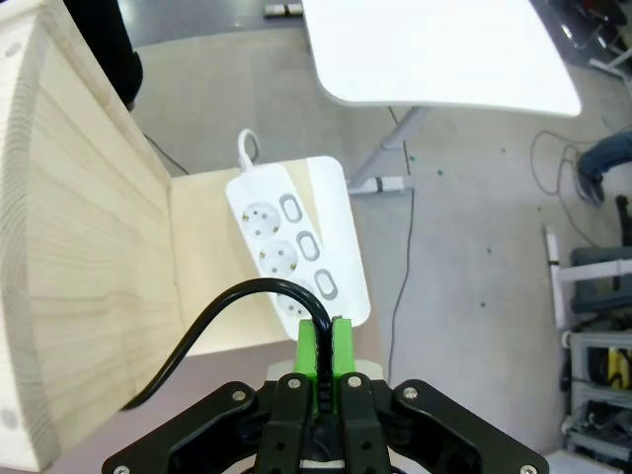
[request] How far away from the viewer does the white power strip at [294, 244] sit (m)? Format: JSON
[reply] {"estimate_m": 0.35}
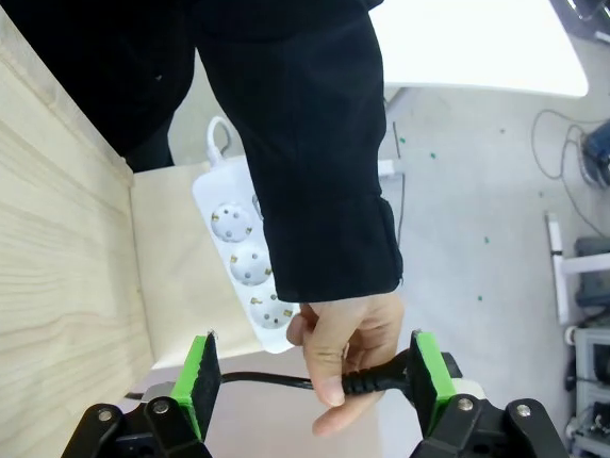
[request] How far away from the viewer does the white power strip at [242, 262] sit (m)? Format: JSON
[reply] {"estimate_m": 0.33}
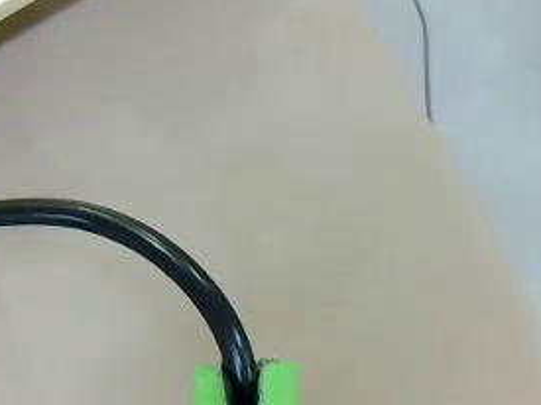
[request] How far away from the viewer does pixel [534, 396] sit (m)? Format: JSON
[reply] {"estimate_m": 0.38}
